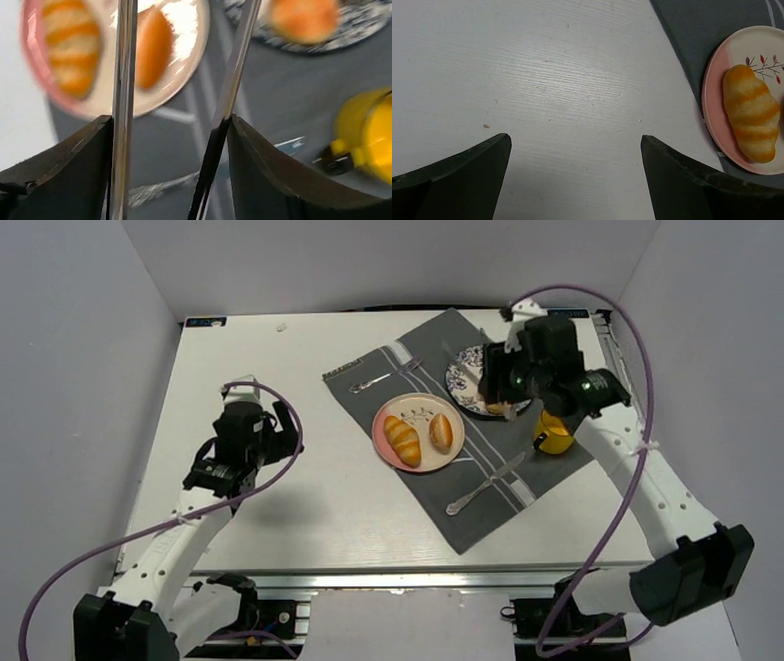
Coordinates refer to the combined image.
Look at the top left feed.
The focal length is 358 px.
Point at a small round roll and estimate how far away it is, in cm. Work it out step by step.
Location: (305, 11)
Endpoints: (267, 14), (338, 14)
Apparent size = 338 − 267 = 71 px
Real size ≈ 6.7 cm
Distance from the camera = focal length × real size ÷ apparent size = 358 × 6.7 ÷ 71 = 33.8 cm
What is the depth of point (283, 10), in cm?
34.4
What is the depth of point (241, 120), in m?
0.136
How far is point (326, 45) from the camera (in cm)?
36.3
